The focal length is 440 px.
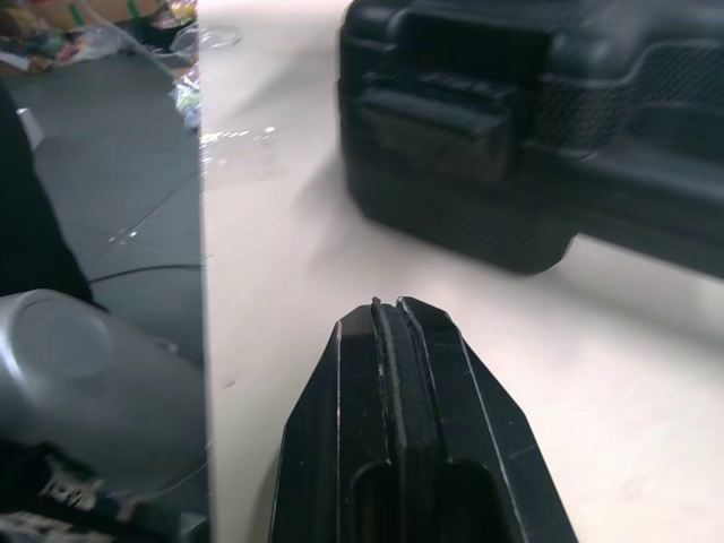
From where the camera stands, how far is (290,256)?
0.14m

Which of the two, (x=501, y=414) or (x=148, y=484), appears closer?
(x=501, y=414)

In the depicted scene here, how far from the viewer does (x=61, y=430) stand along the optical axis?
0.26 metres

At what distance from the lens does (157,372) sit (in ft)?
1.01

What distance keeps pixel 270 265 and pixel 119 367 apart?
8.02 inches

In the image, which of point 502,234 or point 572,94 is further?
point 502,234

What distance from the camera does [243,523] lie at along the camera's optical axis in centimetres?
8.4

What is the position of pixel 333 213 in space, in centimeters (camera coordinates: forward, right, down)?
(15.4, -0.9, -1.9)

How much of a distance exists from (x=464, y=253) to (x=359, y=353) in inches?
2.95

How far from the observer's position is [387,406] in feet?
0.20

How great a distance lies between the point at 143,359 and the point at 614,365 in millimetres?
288

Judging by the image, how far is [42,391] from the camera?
0.25 metres

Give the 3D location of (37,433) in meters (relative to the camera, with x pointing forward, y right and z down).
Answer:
(0.254, -0.182, 0.093)

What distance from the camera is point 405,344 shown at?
0.07m

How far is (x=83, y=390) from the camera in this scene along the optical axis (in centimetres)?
26.4

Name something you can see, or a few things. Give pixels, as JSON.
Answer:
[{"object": "latch", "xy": [436, 118]}]

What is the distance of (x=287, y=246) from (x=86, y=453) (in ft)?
0.74

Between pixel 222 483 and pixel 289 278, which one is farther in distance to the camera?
pixel 289 278
